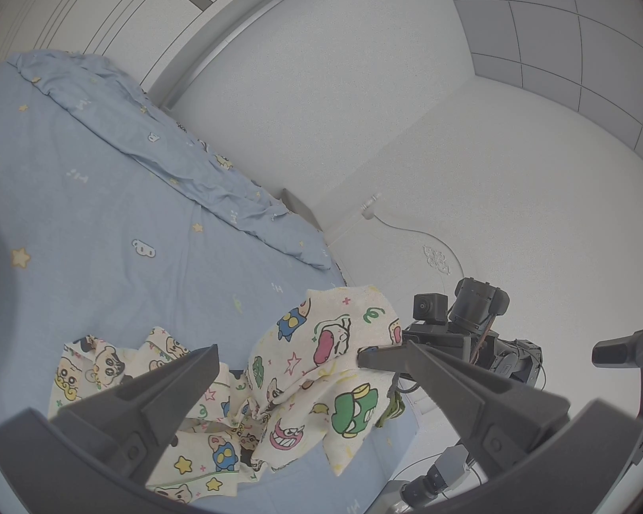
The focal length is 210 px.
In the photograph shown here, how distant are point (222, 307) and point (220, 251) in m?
0.185

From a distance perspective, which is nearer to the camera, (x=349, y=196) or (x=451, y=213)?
(x=451, y=213)

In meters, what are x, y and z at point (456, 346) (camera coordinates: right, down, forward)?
(0.126, 0.085, 0.165)

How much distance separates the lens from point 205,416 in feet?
0.689

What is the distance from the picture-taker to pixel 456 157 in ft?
4.284

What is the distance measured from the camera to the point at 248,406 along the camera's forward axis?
0.889ft

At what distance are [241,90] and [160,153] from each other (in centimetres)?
108.1

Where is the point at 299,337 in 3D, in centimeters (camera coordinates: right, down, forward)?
(-2.2, 8.2, 20.1)

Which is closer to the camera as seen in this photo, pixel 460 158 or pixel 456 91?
pixel 460 158

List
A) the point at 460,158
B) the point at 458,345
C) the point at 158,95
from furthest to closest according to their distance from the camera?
the point at 460,158
the point at 158,95
the point at 458,345

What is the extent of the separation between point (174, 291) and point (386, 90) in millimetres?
2062

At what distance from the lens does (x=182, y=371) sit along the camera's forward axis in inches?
2.53

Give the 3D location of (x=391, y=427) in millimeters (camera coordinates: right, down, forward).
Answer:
(259, 627, 610)

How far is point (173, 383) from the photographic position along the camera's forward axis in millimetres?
56

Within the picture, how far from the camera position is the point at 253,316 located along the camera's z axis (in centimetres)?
49.1

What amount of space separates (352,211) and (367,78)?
114.5 cm

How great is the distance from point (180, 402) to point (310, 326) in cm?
14.9

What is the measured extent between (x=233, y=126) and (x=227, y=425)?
5.610 feet

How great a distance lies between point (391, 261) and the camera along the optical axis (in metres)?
1.295

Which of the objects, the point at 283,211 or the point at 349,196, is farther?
the point at 349,196

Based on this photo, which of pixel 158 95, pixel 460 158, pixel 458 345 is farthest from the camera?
pixel 460 158

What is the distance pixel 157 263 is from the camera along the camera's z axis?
34.1cm

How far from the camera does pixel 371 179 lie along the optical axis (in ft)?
5.672
